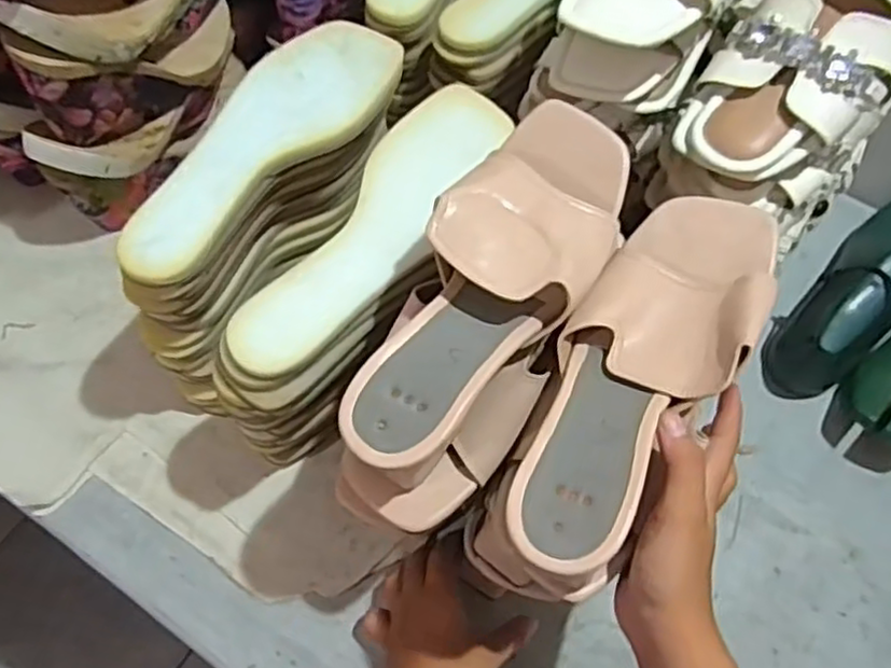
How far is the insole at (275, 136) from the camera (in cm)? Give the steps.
Opposite edges: (119, 268), (392, 39)
Physical span ≈ 23.5 cm
Span in the image = √((392 - 119)² + (268 - 39)²) = 356 px
Focal length ≈ 740 px
Distance = focal length × physical span / span in the image = 740 × 23.5 / 356 = 48.8 cm
